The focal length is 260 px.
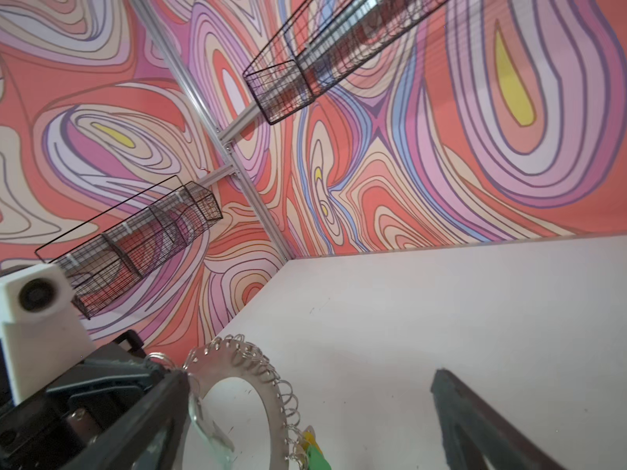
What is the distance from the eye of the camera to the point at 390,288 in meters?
0.554

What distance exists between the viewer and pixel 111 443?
60mm

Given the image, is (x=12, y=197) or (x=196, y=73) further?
(x=196, y=73)

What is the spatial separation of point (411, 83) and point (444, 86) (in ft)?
0.199

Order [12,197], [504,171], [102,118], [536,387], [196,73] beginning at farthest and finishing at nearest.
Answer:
[196,73], [102,118], [12,197], [504,171], [536,387]

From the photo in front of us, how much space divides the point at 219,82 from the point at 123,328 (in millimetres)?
680

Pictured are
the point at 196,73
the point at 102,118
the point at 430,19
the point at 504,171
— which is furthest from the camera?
the point at 196,73

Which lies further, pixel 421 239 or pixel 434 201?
pixel 421 239

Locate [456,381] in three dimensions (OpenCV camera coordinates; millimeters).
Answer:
(47, 45, 88)

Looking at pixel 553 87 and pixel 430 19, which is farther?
pixel 430 19

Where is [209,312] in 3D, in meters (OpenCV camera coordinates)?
(-0.321, 0.224, 0.807)

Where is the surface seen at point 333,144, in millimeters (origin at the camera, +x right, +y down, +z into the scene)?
(48, -210, 658)

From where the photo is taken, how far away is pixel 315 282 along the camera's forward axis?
0.735 metres

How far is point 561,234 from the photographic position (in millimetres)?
471

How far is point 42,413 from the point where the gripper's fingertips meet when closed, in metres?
0.197

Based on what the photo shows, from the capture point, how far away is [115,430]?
0.210 ft

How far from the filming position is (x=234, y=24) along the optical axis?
642mm

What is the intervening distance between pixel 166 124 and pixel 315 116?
0.462m

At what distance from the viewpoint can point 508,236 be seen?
0.526 metres

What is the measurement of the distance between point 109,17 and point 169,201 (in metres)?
0.488

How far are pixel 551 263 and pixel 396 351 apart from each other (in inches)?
10.54

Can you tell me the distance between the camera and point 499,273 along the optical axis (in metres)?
0.442

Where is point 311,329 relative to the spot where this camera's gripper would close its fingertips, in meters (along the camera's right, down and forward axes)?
(-0.004, 0.141, 0.473)

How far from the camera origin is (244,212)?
3.011ft

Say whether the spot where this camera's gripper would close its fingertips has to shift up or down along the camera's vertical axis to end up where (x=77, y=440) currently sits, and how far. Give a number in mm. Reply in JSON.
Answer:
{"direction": "down", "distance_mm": 82}

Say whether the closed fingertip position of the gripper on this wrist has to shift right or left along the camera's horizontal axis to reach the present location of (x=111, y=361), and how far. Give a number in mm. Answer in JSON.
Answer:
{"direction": "left", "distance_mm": 140}

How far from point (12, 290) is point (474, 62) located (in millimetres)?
605
